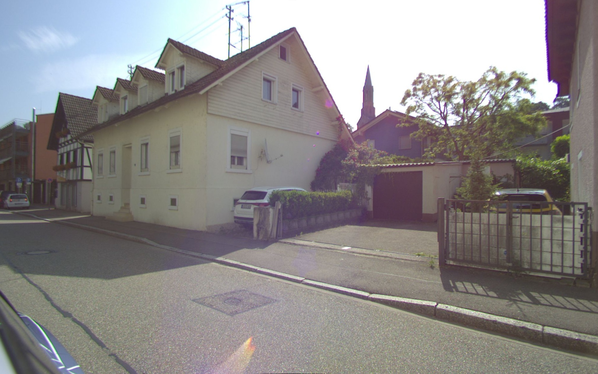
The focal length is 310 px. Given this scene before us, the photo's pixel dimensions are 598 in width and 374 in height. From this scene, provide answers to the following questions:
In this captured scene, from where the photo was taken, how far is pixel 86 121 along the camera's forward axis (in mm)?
24573

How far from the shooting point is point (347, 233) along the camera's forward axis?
10478 millimetres

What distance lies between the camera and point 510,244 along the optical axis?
5559 millimetres

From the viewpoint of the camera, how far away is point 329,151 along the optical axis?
17.4m

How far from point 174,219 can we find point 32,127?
4194cm

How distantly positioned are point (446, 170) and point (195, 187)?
1108cm

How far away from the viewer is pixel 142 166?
15668 millimetres

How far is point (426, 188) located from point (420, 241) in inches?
191

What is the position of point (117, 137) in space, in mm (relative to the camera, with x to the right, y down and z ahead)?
(-10017, -2665, 17603)

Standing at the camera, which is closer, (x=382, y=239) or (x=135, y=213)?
(x=382, y=239)

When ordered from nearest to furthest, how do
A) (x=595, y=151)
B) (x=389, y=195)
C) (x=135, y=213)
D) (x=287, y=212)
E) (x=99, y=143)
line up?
(x=595, y=151), (x=287, y=212), (x=389, y=195), (x=135, y=213), (x=99, y=143)

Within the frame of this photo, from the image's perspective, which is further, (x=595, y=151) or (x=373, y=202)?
(x=373, y=202)

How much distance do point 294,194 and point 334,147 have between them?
8.18 m

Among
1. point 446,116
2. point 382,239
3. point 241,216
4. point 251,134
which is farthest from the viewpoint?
point 446,116

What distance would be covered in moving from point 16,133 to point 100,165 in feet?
105

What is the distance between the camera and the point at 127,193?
17.3m

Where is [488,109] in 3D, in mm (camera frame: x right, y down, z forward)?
(12751, -4872, 20417)

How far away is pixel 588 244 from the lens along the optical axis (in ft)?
16.2

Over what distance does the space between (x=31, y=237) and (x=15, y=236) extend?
967 mm

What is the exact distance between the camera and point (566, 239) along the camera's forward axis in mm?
5089

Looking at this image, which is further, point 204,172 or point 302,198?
point 204,172

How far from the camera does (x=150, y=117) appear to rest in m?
14.8

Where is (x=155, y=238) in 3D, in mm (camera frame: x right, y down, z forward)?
(-4766, 1736, 10647)
